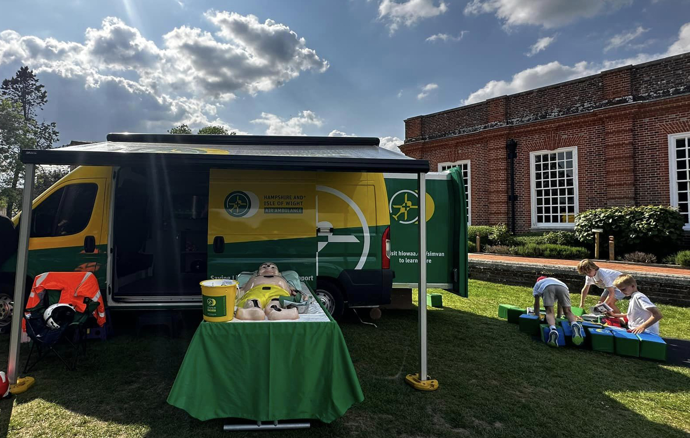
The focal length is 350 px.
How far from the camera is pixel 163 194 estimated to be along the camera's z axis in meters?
5.53

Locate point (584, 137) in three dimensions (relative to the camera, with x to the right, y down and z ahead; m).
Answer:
(8.26, -2.81, 12.15)

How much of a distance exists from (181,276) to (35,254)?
5.84ft

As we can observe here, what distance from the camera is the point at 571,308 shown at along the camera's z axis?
5.17 metres

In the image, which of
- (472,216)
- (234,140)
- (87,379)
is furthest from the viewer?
(472,216)

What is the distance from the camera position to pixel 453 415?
9.56ft

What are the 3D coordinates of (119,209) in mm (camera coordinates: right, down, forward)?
(-3291, -145, 5141)

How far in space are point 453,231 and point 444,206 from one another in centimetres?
44

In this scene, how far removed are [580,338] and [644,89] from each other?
10.8 m

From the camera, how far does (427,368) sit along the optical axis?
3832 mm

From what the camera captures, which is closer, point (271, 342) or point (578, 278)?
point (271, 342)

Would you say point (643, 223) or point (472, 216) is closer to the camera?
point (643, 223)

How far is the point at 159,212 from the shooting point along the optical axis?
5.69 metres

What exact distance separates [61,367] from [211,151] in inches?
110

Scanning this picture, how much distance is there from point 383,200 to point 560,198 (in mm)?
10499

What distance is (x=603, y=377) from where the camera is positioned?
3.65m

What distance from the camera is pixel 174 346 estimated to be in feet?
14.3

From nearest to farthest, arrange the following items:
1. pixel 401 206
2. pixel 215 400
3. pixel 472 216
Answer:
pixel 215 400 → pixel 401 206 → pixel 472 216

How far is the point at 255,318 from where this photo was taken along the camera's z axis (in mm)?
2811

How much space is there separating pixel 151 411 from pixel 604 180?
13.8 metres

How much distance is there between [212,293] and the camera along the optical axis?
2697 mm

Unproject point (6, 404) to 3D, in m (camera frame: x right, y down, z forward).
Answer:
(-2.88, 1.58, 2.99)

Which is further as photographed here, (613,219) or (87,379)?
(613,219)
